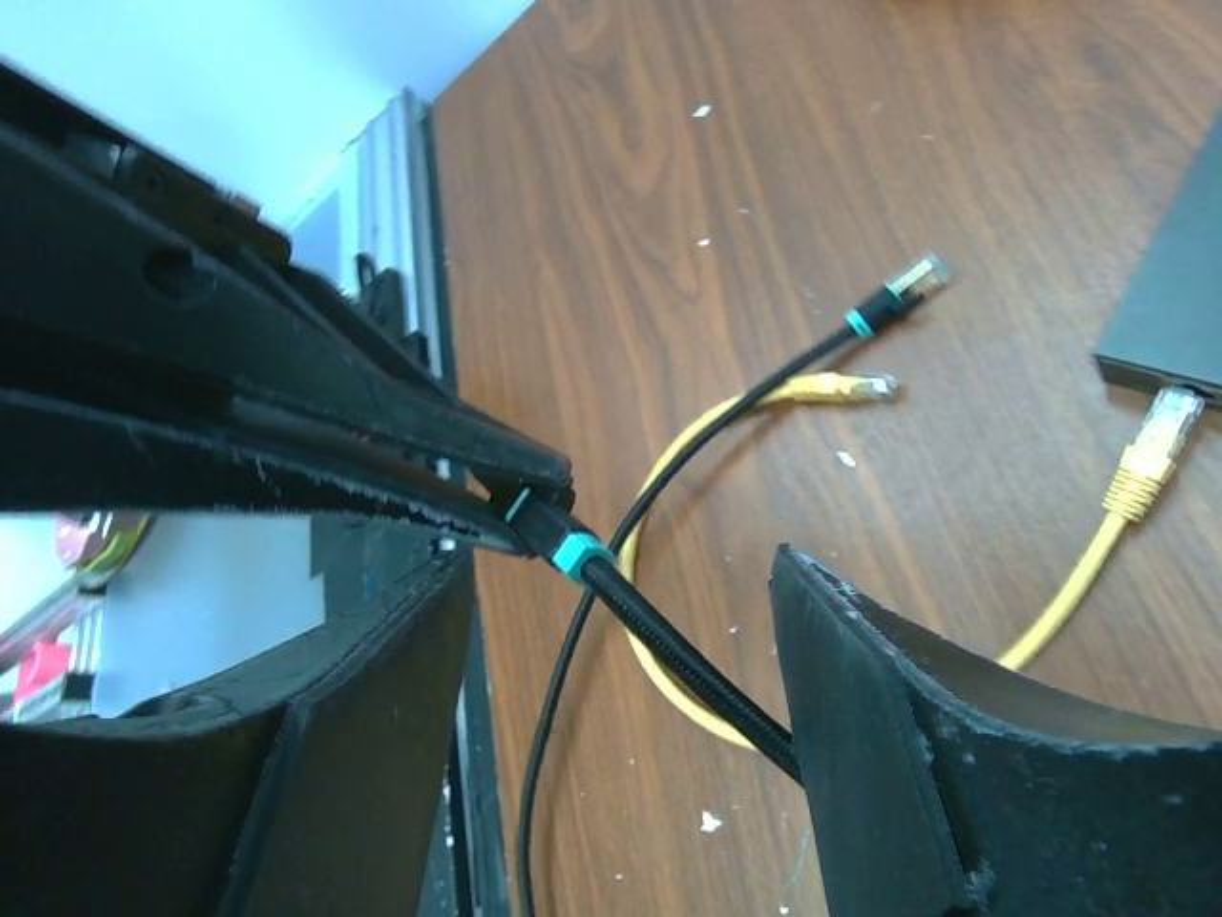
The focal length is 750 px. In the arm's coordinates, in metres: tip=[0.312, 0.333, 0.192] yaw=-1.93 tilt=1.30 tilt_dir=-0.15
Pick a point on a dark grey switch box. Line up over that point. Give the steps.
Dark grey switch box: at (1159, 342)
Spot straight below the gripper: (619, 560)
Error right in the image ~ 0.099 m
Error up in the image ~ 0.085 m
Image right, in the arm's axes = (cos(yaw), sin(yaw)) = (cos(-1.93), sin(-1.93)) = (-0.352, -0.936)
Image up, in the arm's axes = (-sin(yaw), cos(yaw)) = (0.936, -0.352)
Move = error right * image right + error up * image up = 0.099 * (-0.352, -0.936) + 0.085 * (0.936, -0.352) = (0.045, -0.123) m
Target = tip + move = (0.312, 0.333) + (0.045, -0.123) = (0.357, 0.210) m
Distance to move = sqrt(0.045**2 + (-0.123)**2) = 0.131 m
Lined up before moving (within 0.02 m)? 0.131 >= 0.02, so no
